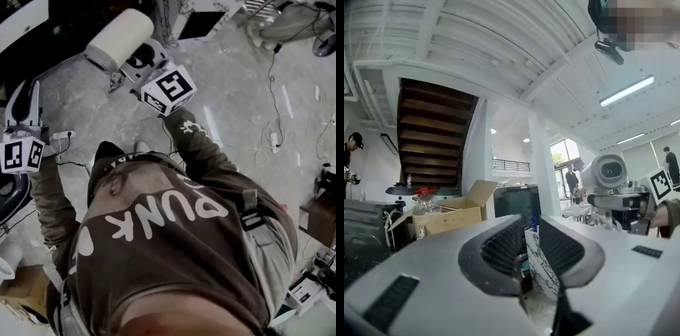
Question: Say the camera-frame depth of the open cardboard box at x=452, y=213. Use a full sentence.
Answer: In camera coordinates, the open cardboard box at x=452, y=213 has a depth of 2.6 feet.

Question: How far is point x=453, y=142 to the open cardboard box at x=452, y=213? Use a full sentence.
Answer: Between point x=453, y=142 and the open cardboard box at x=452, y=213, the distance is 5.3 feet.

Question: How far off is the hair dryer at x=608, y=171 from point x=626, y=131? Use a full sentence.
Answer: Point x=626, y=131 and the hair dryer at x=608, y=171 sit about 15.6 feet from each other.

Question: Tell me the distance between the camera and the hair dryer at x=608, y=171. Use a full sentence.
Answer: Seen from the camera, the hair dryer at x=608, y=171 lies at a depth of 0.5 feet.

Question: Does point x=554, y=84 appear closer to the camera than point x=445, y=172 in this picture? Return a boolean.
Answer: True

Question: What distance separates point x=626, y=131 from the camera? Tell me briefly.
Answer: In camera coordinates, point x=626, y=131 has a depth of 8.2 feet.

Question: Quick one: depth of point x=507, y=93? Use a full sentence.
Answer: Seen from the camera, point x=507, y=93 lies at a depth of 4.9 feet.

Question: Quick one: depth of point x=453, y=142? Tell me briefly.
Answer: The camera's distance to point x=453, y=142 comes out to 6.5 feet.

